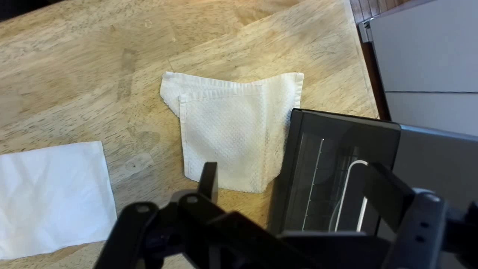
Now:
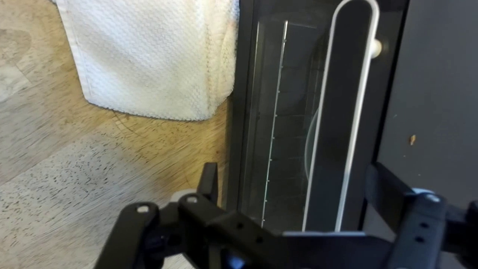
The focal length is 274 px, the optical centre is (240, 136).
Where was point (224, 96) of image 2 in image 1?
[273, 177]
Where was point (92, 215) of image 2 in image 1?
hidden
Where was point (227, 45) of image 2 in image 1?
[279, 142]
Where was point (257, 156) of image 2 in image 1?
[293, 224]
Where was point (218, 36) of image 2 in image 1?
[274, 138]
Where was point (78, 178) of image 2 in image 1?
hidden
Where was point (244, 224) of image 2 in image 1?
on the gripper
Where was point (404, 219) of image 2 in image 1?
on the gripper
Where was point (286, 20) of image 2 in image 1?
[323, 138]
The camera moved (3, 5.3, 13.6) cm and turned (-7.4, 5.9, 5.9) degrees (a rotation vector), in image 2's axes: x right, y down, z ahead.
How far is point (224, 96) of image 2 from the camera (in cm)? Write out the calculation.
Same point in image 1: (273, 177)
Lens distortion: small
With the camera's turn undone = (273, 177) rotated by (7.4, -5.9, -5.9) degrees = (247, 139)
Disparity in y = 139 − 96 = 43 px
Pixels from centre = 139 − 136 = 3 px
Depth = (focal length × move down − pixels from centre × move ahead) ÷ disparity = (274 × 5.3 − 3 × 13.6) ÷ 43 = (1452.2 − 40.8) ÷ 43 = 1411.4 ÷ 43 = 32.8 cm
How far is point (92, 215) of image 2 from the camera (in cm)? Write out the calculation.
Same point in image 1: hidden, so can't triangulate
Depth by eye ≈ 31.3 cm
